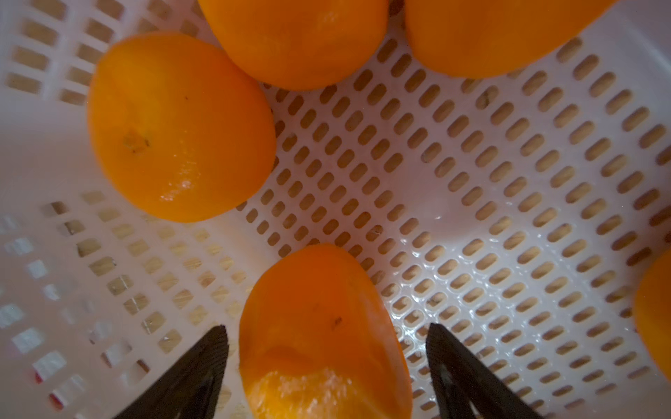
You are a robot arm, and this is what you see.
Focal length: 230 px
So in this frame, is the pale perforated basket located at x=490, y=191 off to the right or the left of the gripper?
(A) right
(B) left
Answer:
(A)
In comparison with the pale perforated basket located at x=490, y=191, is the orange located at x=182, y=131 positioned left or right in the photo?
(A) right
(B) left
Answer:
(B)
